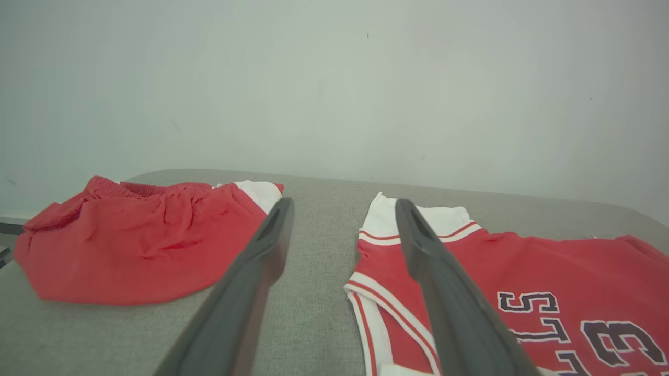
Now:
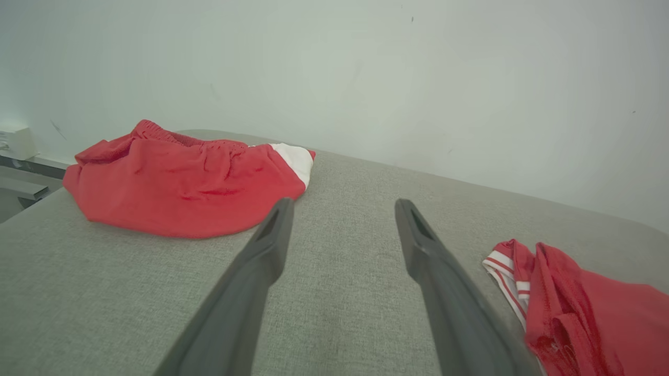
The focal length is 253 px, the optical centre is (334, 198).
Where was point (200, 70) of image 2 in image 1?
[159, 107]
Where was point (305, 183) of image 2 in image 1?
hidden
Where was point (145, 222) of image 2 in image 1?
[102, 293]
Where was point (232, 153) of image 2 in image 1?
[193, 199]
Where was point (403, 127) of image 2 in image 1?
[372, 141]
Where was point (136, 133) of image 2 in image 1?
[87, 193]
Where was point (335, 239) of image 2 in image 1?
[311, 278]
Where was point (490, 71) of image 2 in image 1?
[448, 78]
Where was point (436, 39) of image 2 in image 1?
[392, 53]
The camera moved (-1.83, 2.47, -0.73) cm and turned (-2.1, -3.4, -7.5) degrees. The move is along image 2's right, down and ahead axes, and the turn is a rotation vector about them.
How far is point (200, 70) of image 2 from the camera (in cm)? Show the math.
Match in image 1: (159, 107)
Lens distortion: small
Corrected for the turn = (159, 107) rotated by (2.1, 3.4, 7.5) degrees = (191, 79)
Shift in x = 191 - 200 = -9 px, too small to triangulate
Depth ≈ 56.7 cm
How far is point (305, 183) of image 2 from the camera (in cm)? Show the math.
Match in image 1: hidden, so can't triangulate
Depth ≈ 30.1 cm
